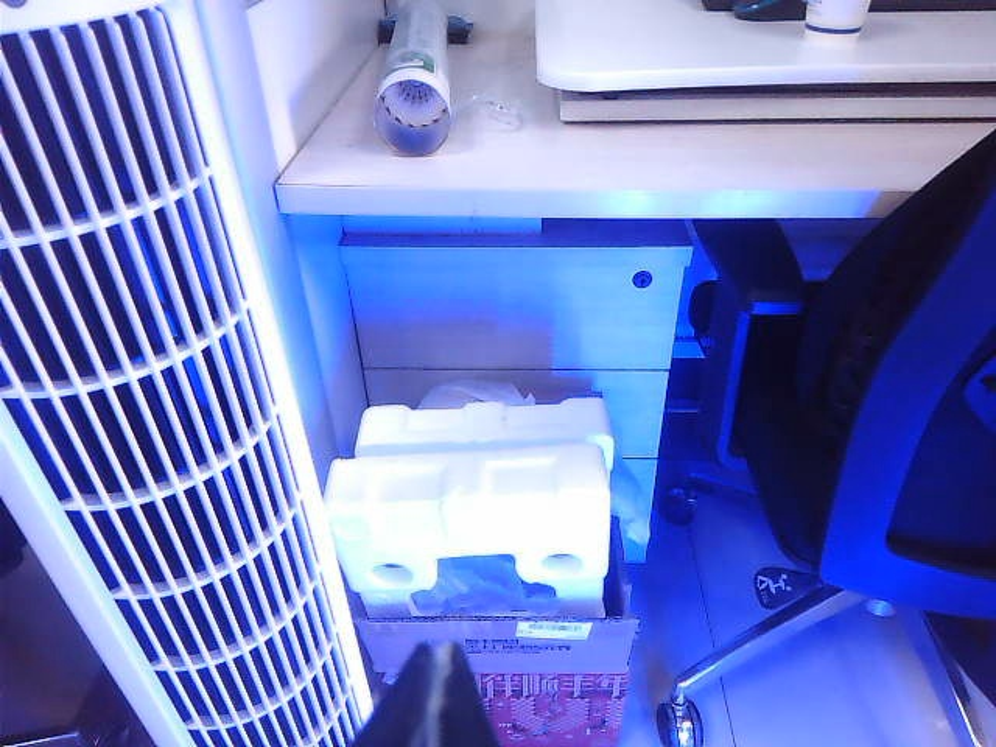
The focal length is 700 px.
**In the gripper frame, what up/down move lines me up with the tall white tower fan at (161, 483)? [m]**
The gripper should go 0.175 meters down.

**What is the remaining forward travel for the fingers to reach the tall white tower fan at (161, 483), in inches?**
Still 10.4 inches.

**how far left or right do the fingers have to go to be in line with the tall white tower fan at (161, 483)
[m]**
Close to 0.197 meters to the left.

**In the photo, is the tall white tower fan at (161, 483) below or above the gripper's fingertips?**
In the photo, the tall white tower fan at (161, 483) is above the gripper's fingertips.

